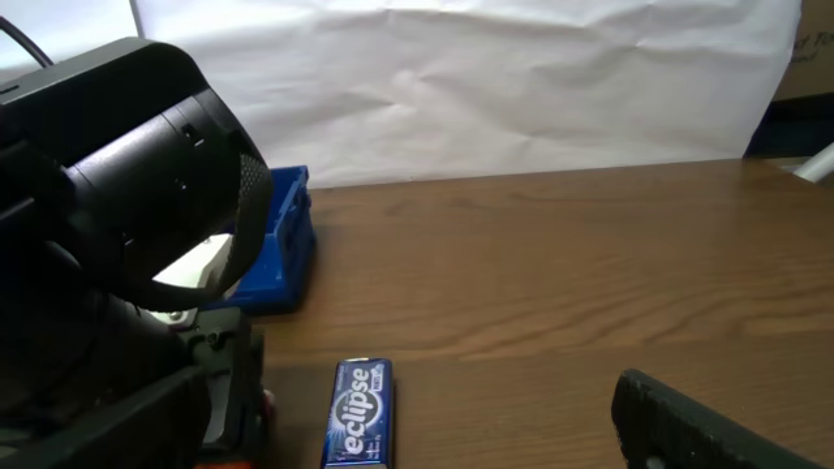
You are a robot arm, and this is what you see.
[INFO] the blue tray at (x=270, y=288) ahead of fingertips along the gripper's axis: 22 cm
[INFO] delta to the blue mint box at (x=360, y=422) (gripper frame): 3 cm left, then 14 cm down, then 10 cm forward
[INFO] L/R of the blue tray w.r.t. gripper: Left
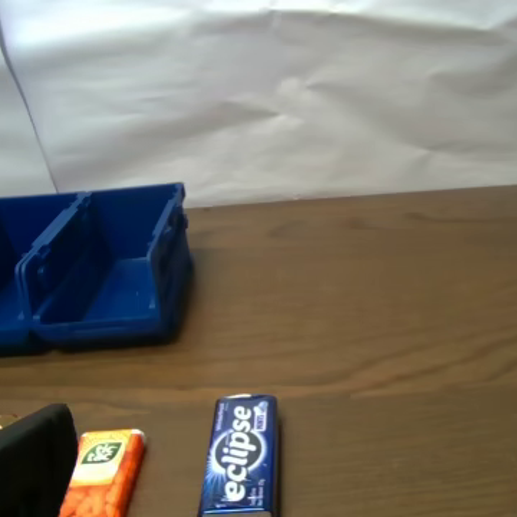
[INFO] the orange box at (x=111, y=450) ahead of fingertips along the gripper's axis: 12 cm
[INFO] delta to the blue mint box at (x=241, y=458) (gripper frame): 4 cm left, then 14 cm down, then 10 cm forward
[INFO] L/R of the orange box at (x=111, y=450) w.r.t. gripper: Left
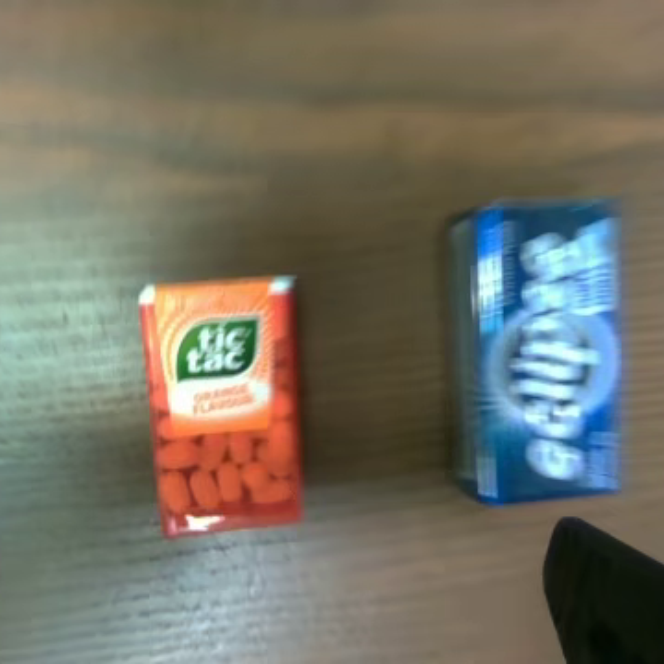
[INFO] the box at (x=535, y=248) ahead of fingertips along the gripper's axis: 8 cm
[INFO] L/R of the box at (x=535, y=248) w.r.t. gripper: Right
